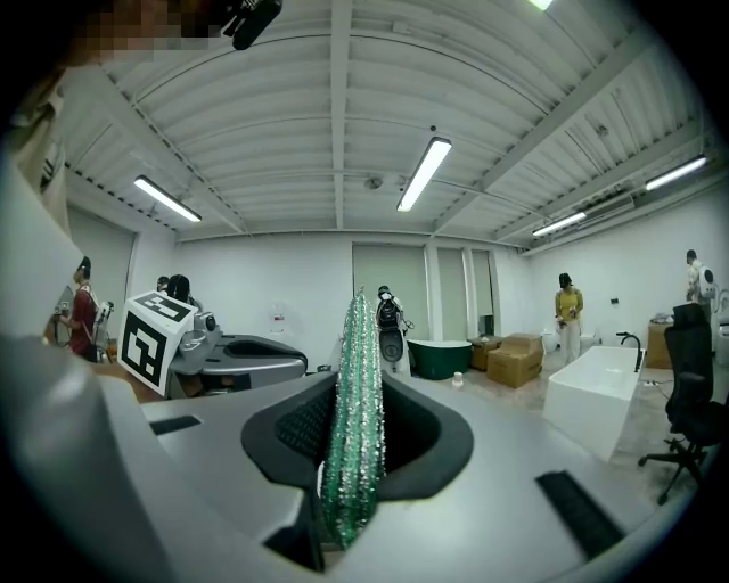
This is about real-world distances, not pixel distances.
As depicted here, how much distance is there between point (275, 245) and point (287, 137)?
2142mm

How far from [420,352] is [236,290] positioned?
3.54m

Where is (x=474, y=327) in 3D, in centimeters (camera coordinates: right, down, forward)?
(240.7, 82.4, 336.1)

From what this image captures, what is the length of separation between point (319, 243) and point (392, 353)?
2.36 metres

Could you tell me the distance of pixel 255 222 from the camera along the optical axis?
2888 millimetres

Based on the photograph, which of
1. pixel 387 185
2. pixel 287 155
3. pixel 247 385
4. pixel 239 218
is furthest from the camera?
pixel 239 218

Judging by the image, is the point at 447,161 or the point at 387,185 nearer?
the point at 447,161

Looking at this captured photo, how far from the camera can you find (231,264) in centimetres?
290.9

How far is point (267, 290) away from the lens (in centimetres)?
294.7

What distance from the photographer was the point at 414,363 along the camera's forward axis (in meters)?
2.89

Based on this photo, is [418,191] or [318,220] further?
[318,220]

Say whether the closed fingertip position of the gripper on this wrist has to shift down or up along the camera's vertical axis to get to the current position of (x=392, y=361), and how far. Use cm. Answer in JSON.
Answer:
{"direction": "down", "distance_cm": 92.8}

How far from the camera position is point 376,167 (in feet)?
6.00

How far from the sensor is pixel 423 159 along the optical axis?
134.5 centimetres

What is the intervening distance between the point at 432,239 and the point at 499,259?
1975 mm

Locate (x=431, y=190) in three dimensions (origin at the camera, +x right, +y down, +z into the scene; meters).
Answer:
(0.984, -1.471, 2.251)

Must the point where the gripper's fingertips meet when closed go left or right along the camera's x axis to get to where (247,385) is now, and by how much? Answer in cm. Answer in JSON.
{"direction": "left", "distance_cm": 10.3}

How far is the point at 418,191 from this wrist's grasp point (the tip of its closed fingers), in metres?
2.18

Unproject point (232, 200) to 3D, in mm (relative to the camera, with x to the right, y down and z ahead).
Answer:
(-2061, -1394, 2128)

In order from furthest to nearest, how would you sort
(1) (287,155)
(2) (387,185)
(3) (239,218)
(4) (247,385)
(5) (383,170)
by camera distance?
1. (3) (239,218)
2. (2) (387,185)
3. (5) (383,170)
4. (1) (287,155)
5. (4) (247,385)

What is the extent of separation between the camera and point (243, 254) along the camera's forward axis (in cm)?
296.8

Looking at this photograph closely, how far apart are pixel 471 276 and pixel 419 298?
1.35 metres

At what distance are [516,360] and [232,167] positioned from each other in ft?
14.78

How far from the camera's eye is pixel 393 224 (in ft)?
10.42

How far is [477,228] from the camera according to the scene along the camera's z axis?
3.32 metres

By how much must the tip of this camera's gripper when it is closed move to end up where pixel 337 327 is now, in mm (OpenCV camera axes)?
(-479, 625, 2938)

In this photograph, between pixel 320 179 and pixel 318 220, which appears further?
pixel 318 220
